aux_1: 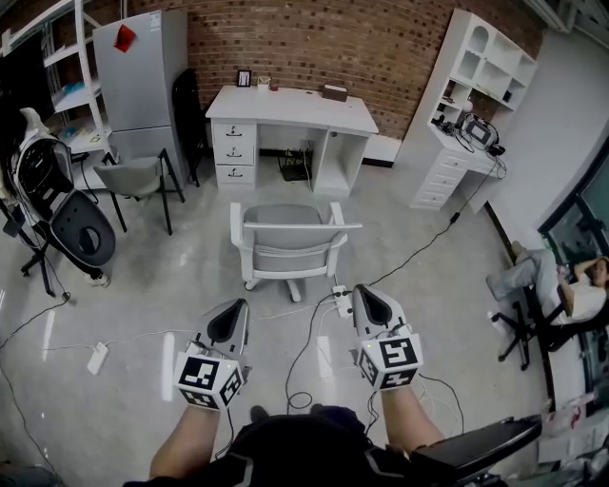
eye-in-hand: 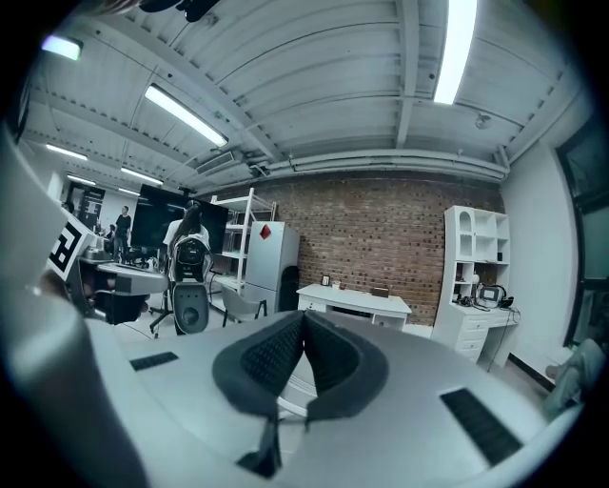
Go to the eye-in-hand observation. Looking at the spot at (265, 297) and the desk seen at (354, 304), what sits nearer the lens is the desk seen at (354, 304).
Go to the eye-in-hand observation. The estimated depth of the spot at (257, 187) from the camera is 271 cm.
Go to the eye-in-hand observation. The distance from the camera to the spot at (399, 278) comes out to 163 cm.
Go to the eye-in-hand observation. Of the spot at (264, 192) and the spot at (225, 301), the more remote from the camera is the spot at (264, 192).
